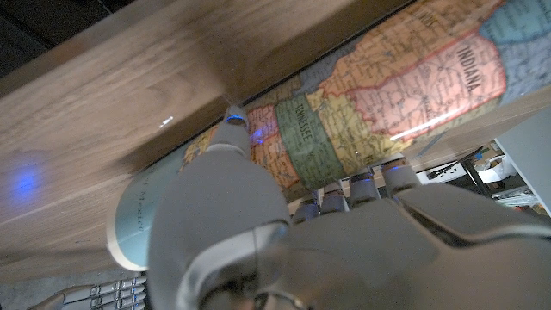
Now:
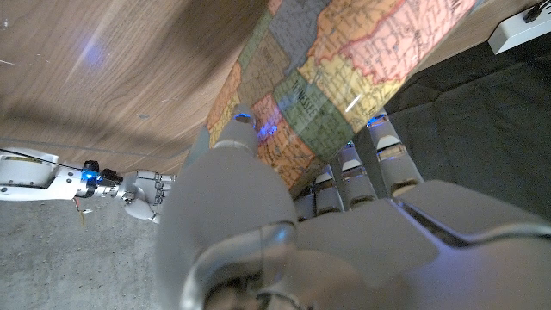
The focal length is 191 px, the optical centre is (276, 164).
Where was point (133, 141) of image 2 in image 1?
[51, 258]
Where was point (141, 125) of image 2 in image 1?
[74, 247]
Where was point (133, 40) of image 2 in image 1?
[103, 202]
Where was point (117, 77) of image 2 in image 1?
[63, 223]
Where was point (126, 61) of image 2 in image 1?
[83, 213]
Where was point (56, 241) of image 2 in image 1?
out of view
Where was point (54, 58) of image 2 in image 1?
out of view
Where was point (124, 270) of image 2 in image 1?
out of view
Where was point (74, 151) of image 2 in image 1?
out of view
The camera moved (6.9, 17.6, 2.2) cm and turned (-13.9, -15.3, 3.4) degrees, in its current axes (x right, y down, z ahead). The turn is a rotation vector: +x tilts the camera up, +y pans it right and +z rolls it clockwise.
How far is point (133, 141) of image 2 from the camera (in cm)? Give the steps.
In image 1: (51, 258)
Lens distortion: small, but non-square pixels can throw off triangulation
Estimated depth ≈ 62.7 cm
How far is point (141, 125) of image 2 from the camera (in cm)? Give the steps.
In image 1: (74, 247)
Lens distortion: small, but non-square pixels can throw off triangulation
Estimated depth ≈ 54.7 cm
